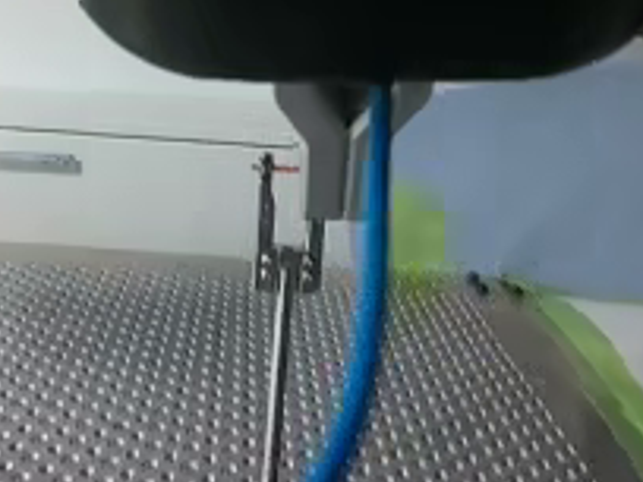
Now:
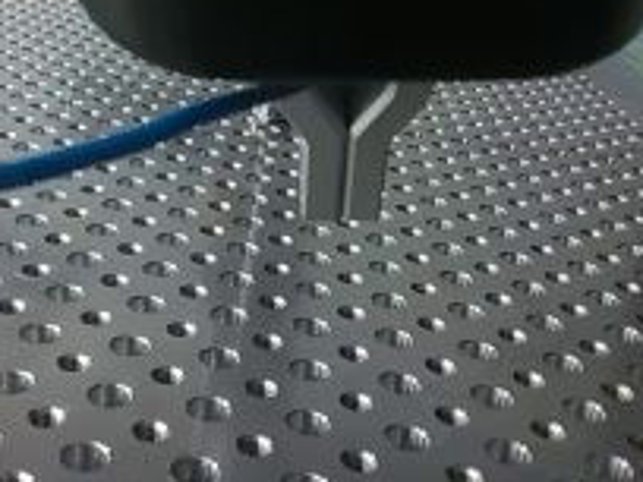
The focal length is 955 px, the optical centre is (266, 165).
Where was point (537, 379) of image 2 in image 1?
out of view
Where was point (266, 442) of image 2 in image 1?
out of view
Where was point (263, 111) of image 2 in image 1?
out of view
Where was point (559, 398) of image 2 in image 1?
out of view
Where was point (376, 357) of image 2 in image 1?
out of view
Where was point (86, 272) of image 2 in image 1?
out of view
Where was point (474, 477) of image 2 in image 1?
out of view
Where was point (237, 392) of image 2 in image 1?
out of view
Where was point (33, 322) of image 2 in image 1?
out of view
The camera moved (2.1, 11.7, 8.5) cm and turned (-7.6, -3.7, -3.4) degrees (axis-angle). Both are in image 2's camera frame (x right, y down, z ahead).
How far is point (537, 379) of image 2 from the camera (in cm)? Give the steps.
Match in image 1: out of view, so can't triangulate
Depth by eye ≈ 22.0 cm
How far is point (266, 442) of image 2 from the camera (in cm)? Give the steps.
Match in image 1: out of view, so can't triangulate
Depth by eye ≈ 18.3 cm
